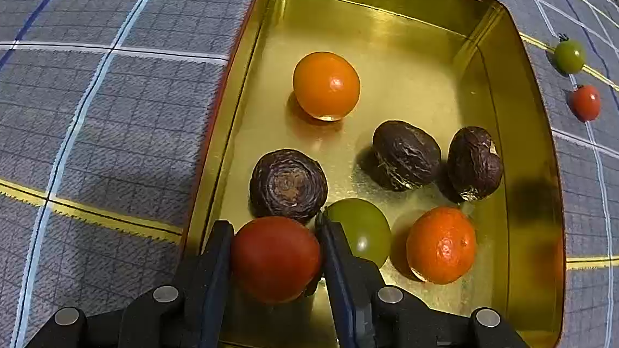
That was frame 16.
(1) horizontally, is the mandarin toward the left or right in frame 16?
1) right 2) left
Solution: 1)
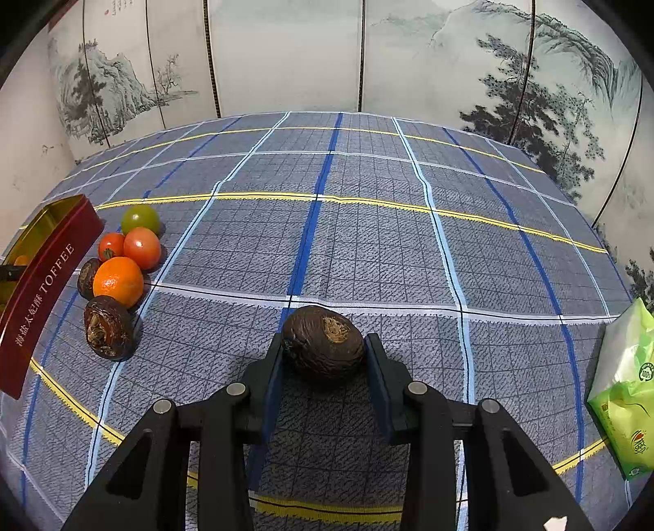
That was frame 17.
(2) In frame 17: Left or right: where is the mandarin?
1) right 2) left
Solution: 2)
